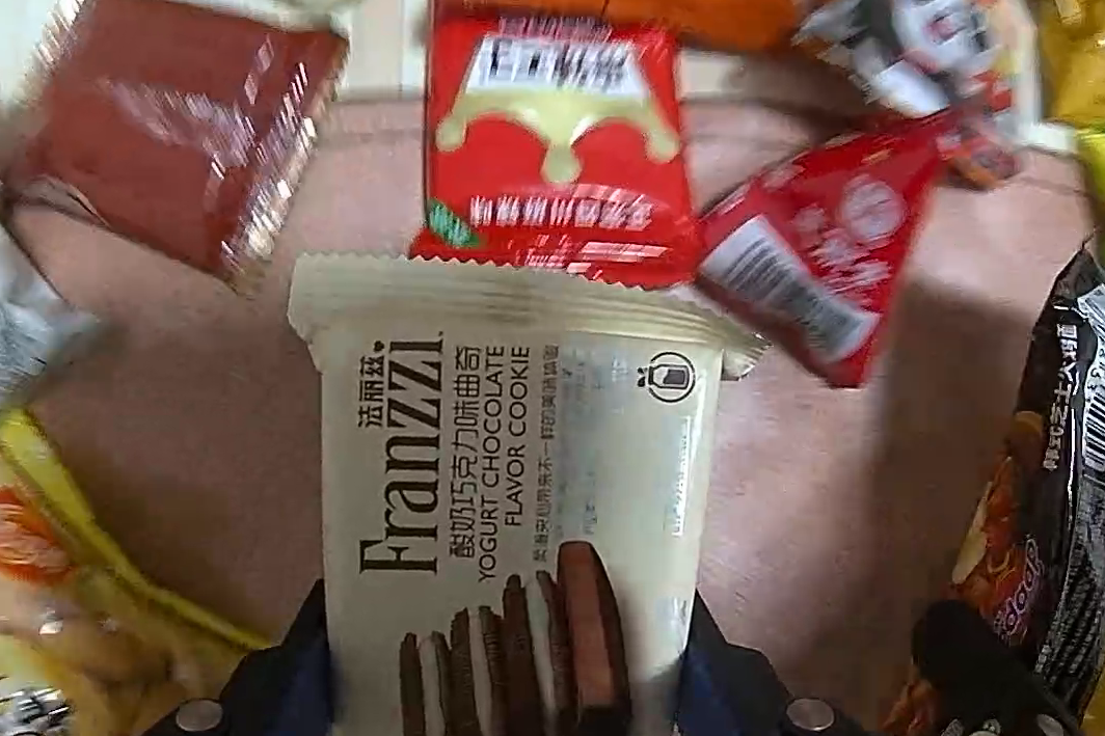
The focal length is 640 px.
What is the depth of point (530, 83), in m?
0.152
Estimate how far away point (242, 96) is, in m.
0.151
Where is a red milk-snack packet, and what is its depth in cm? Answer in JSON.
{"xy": [557, 143], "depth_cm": 15.3}
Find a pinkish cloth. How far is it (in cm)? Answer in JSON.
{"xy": [828, 507], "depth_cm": 18.3}
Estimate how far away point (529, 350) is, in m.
0.095
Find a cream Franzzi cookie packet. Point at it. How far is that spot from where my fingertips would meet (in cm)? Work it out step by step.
Where the fingertips would meet: pixel (500, 584), depth: about 13.1 cm
Cream Franzzi cookie packet: pixel (517, 527), depth: about 9.7 cm
Ahead = object depth - fingertip depth = 9.7 - 13.1 = -3.4 cm
Right of the fingertips: about 0.3 cm
Down from the fingertips: about -1.8 cm
Straight-line distance = sqrt(ahead^2 + right^2 + down^2) = sqrt((-3.4)^2 + 0.3^2 + (-1.8)^2) = 3.9 cm
